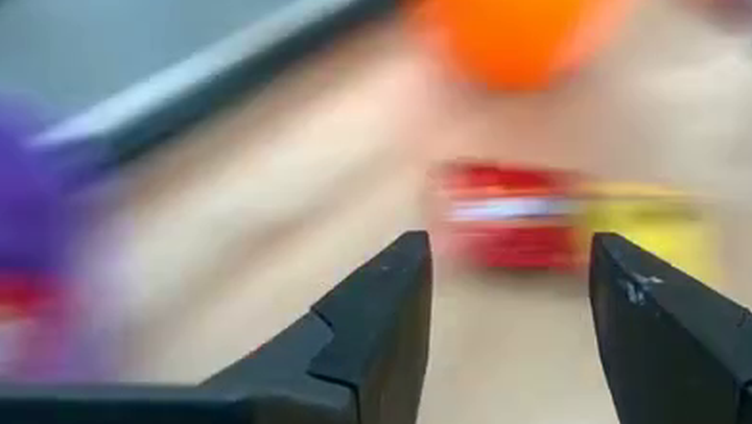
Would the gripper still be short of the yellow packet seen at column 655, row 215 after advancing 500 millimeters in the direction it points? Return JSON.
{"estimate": false}
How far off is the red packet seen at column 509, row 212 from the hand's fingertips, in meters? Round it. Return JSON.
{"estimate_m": 0.24}
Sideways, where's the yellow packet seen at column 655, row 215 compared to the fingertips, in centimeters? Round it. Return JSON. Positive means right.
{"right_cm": 10}
